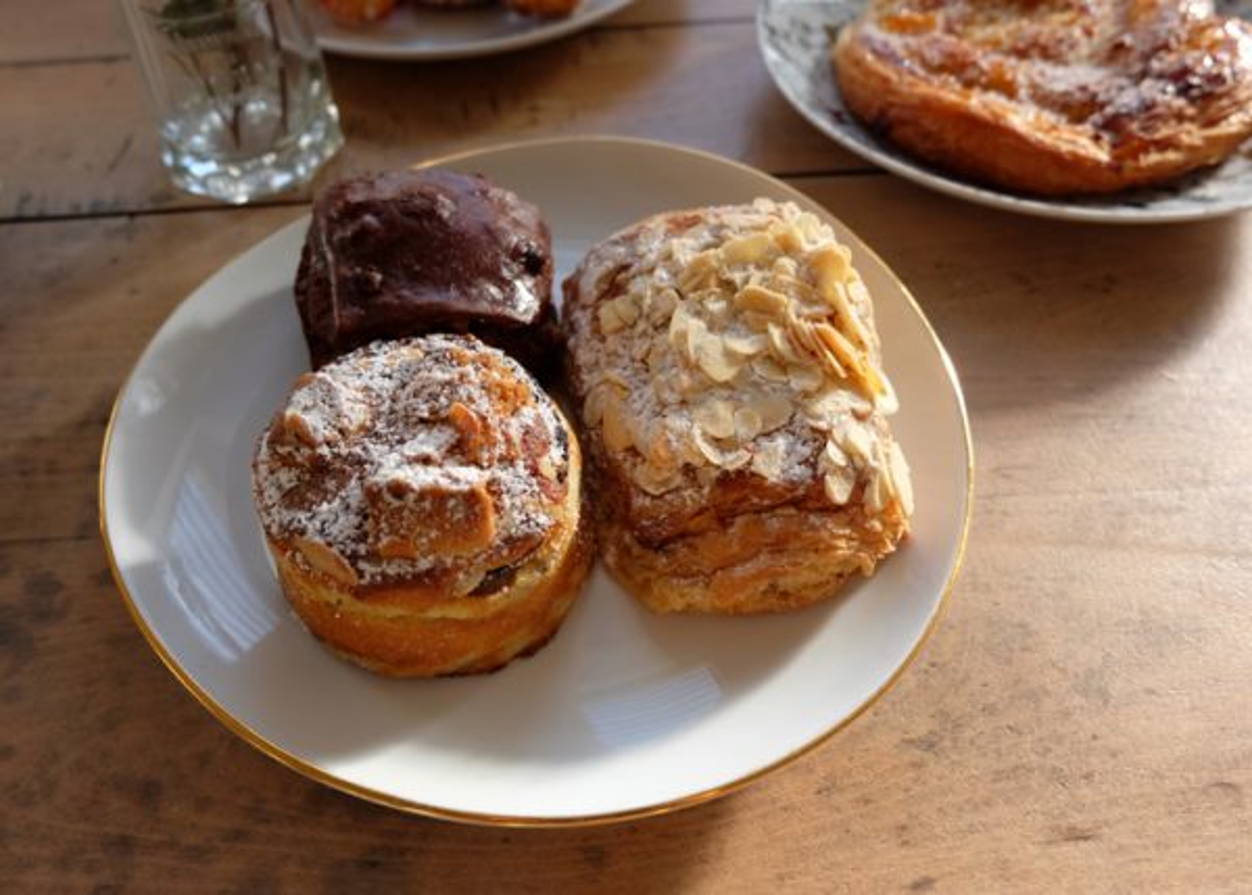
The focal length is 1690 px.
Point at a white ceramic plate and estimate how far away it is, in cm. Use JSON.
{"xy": [602, 658], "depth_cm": 48.8}
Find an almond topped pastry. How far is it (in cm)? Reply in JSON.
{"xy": [735, 409], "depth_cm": 48.3}
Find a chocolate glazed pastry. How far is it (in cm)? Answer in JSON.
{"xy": [424, 265], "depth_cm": 51.8}
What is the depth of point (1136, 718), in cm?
49.0
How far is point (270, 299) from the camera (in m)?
0.563
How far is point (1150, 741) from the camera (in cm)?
48.6
